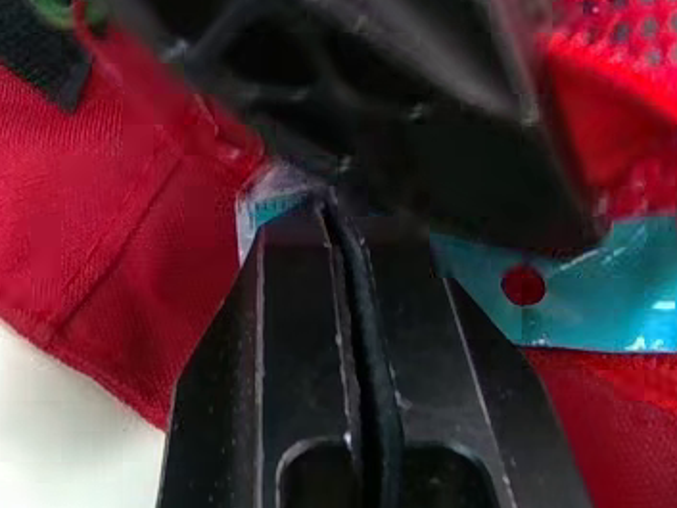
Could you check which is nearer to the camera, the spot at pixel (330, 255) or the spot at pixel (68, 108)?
The spot at pixel (330, 255).
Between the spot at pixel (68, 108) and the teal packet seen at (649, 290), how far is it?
Approx. 7.9 cm.
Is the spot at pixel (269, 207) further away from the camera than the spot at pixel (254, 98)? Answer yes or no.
Yes.
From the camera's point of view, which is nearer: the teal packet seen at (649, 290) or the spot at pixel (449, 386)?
The spot at pixel (449, 386).
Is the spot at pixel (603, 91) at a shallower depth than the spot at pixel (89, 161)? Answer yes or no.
Yes.
